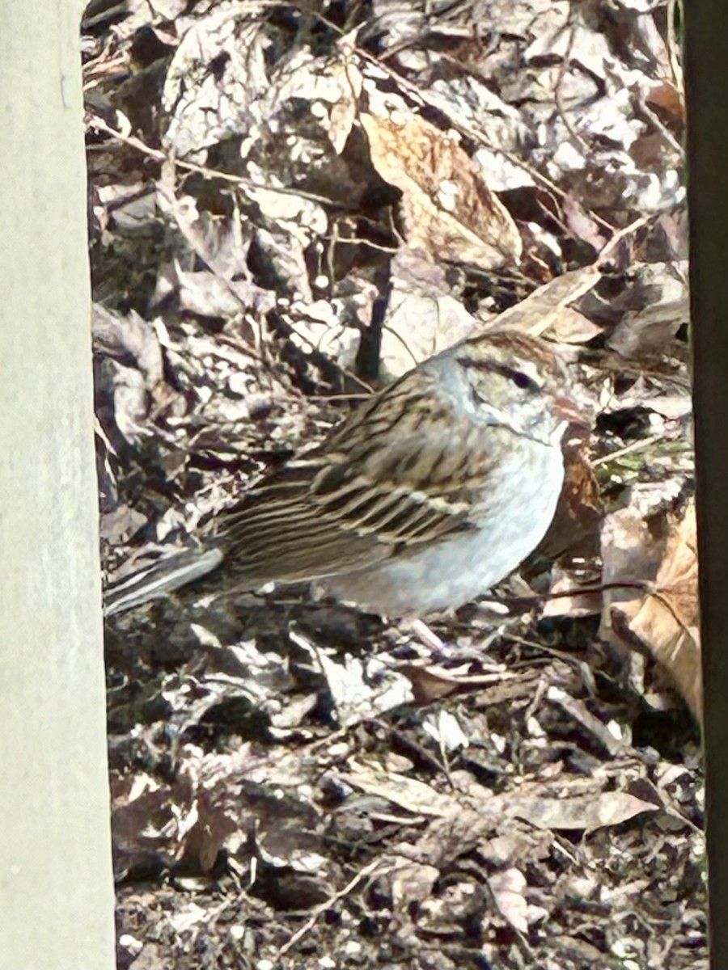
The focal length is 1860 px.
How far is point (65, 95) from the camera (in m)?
0.45
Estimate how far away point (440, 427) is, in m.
0.43
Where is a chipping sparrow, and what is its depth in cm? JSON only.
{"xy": [401, 489], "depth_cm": 43.5}
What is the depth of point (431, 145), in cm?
43.3
